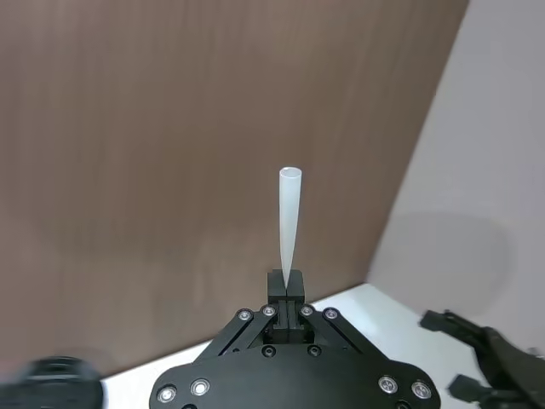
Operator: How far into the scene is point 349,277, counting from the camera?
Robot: around 0.85 m
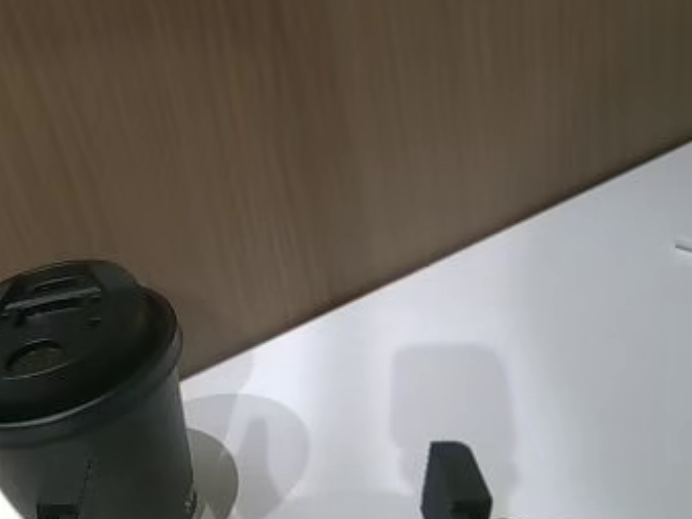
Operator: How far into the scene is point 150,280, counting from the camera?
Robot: around 0.39 m
